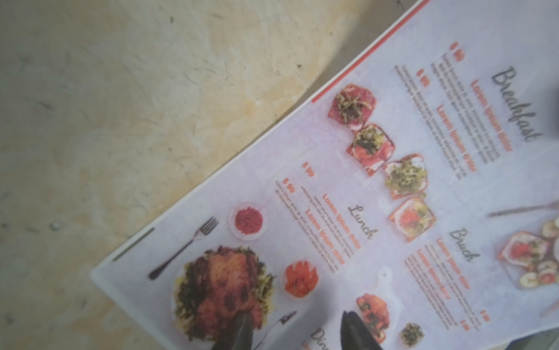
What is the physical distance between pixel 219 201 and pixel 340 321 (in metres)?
0.073

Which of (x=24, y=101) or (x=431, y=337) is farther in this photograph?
(x=431, y=337)

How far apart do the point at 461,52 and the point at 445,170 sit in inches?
1.98

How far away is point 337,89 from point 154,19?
2.80 inches

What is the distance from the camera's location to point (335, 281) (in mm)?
95

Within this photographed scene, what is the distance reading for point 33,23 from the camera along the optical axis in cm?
7.5

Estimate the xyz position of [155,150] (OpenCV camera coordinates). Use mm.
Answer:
(-43, -7, 82)

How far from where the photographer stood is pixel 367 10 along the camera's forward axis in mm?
100

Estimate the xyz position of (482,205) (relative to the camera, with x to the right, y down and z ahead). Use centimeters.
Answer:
(10.1, 1.4, 10.5)

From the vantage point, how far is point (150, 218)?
0.080 m

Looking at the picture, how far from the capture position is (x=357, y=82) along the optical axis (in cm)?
9.9

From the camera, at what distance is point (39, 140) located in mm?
74

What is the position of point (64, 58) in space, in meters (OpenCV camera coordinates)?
(-0.067, -0.034, 0.076)

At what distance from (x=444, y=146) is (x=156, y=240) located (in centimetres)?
12.8

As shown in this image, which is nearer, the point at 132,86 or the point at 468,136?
the point at 132,86

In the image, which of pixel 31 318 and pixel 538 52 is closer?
pixel 31 318

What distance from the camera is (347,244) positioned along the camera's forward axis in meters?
0.096

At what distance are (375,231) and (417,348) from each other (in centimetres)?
6.3

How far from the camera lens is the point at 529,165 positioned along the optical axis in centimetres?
10.1

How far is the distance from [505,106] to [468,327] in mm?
105

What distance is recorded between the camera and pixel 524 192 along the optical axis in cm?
10.1
